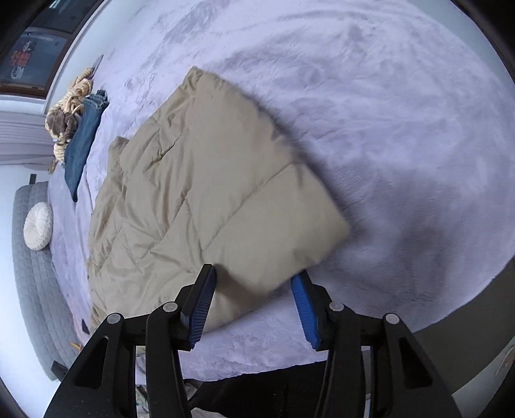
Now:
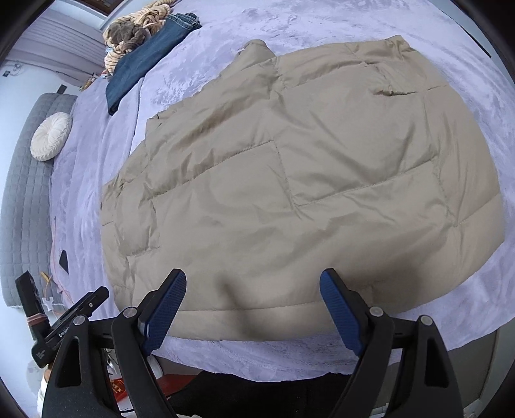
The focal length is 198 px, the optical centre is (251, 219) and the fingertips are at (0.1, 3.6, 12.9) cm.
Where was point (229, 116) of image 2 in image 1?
[110, 213]
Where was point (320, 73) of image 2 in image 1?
[139, 158]
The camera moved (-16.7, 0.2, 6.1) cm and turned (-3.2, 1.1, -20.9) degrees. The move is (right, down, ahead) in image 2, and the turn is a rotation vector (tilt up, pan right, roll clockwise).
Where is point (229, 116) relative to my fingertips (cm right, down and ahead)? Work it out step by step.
Same point in image 1: (110, 213)
Lens distortion: too large to triangulate
Depth ≈ 16.2 cm
Right of the camera ≈ -2.0 cm
Down from the camera ≈ -9.3 cm
From the fingertips = (right, down, depth) - fingertips = (-2.0, -9.3, 16.2) - (0.1, 3.6, 12.9) = (-2.1, -12.9, 3.3) cm
Between the fingers? no
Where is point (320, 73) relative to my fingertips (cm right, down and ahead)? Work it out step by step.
Same point in image 1: (139, 158)
Lens distortion: too large to triangulate
Depth ≈ 13.3 cm
Right of the camera ≈ 6.1 cm
Down from the camera ≈ -13.0 cm
From the fingertips = (right, down, depth) - fingertips = (6.1, -13.0, 13.3) - (0.1, 3.6, 12.9) = (6.0, -16.6, 0.4) cm
Between the fingers? no
